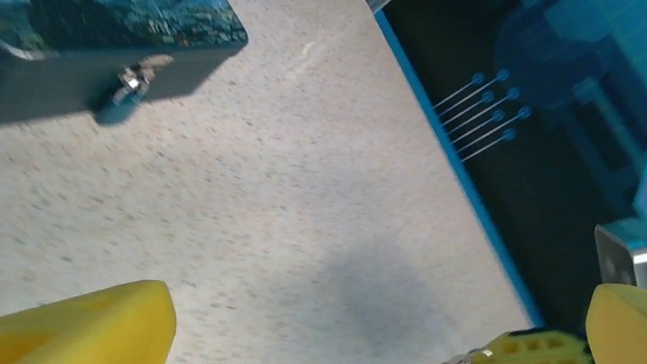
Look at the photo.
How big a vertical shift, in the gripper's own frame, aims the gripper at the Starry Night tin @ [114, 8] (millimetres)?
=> I'd say 21 millimetres up.
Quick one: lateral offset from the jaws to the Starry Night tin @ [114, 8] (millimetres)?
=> Probably 156 millimetres left.
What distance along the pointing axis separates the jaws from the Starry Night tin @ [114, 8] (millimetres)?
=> I'd say 198 millimetres.
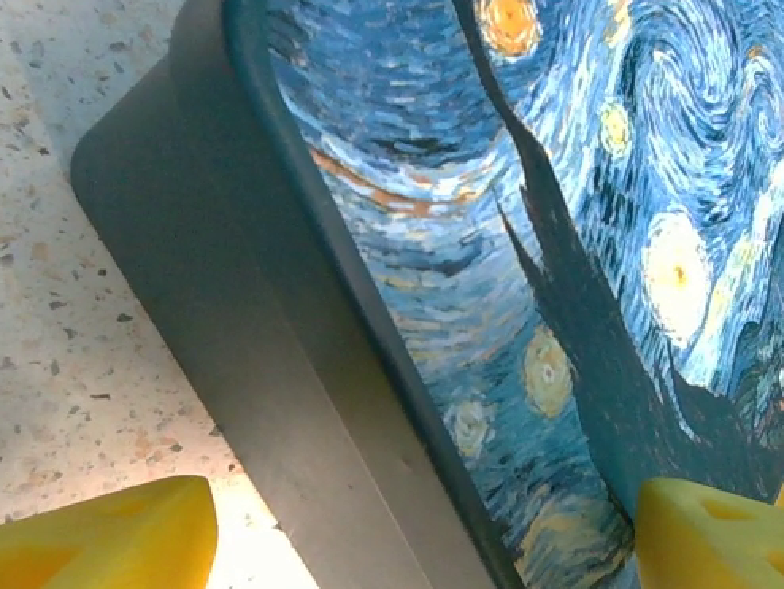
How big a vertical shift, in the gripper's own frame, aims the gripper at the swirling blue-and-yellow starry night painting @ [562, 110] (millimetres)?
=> I'd say 55 millimetres up.
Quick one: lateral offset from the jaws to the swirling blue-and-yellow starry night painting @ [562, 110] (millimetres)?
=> Probably 19 millimetres right.
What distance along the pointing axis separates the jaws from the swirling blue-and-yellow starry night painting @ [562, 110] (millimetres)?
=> I'd say 22 millimetres.
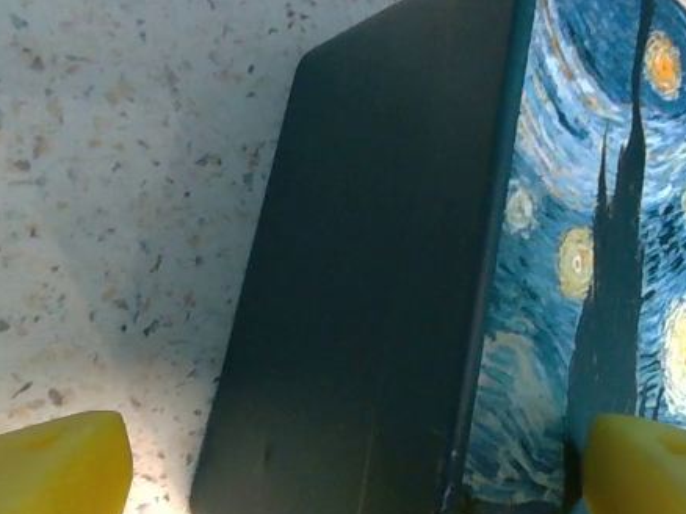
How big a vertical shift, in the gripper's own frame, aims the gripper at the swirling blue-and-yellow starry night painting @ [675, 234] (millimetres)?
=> I'd say 19 millimetres up.
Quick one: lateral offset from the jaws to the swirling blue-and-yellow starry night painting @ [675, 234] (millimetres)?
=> Probably 60 millimetres right.
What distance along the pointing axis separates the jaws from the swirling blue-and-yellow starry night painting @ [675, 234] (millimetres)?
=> I'd say 34 millimetres.
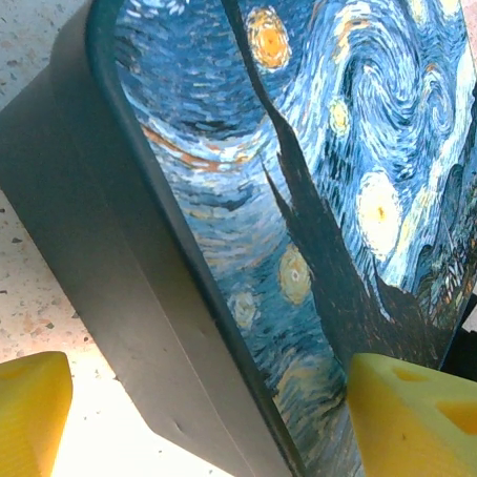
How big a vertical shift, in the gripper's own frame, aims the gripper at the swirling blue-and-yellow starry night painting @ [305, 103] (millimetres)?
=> I'd say 56 millimetres up.
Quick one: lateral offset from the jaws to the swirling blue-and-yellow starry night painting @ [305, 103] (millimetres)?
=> Probably 21 millimetres right.
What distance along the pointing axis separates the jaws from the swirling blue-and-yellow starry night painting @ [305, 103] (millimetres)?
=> I'd say 23 millimetres.
